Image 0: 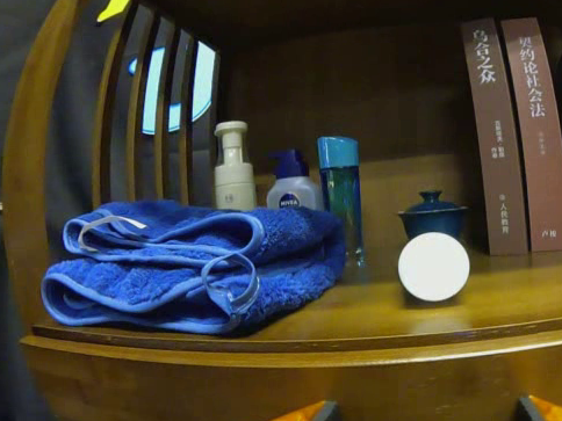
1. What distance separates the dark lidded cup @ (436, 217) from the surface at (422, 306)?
~0.194 metres
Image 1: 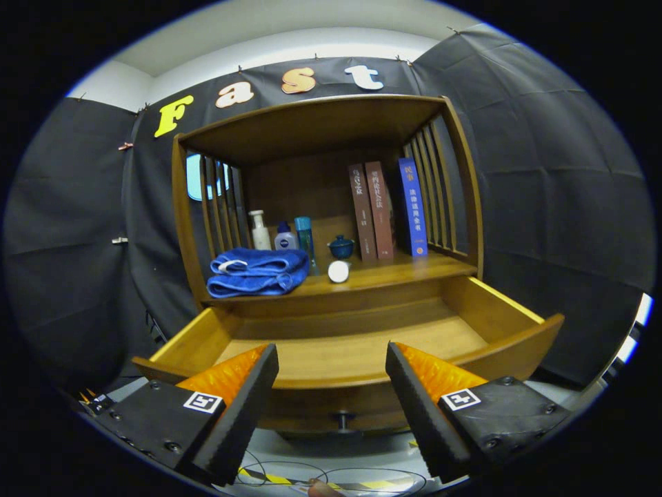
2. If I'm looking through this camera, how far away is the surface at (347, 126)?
~0.454 metres
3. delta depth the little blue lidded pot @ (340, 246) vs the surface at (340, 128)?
~0.116 metres
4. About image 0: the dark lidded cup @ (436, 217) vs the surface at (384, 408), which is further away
The dark lidded cup @ (436, 217)
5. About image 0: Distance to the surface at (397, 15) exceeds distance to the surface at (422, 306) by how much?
~0.282 metres
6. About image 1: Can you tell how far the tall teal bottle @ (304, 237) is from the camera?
~0.567 metres
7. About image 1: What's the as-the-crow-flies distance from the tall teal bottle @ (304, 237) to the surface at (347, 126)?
~0.332 metres
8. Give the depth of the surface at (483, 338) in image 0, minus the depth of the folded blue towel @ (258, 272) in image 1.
-0.266 metres
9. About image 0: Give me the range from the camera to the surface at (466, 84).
~0.442 metres
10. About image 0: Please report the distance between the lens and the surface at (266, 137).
~0.540 metres
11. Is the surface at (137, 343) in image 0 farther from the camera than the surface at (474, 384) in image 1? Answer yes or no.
Yes
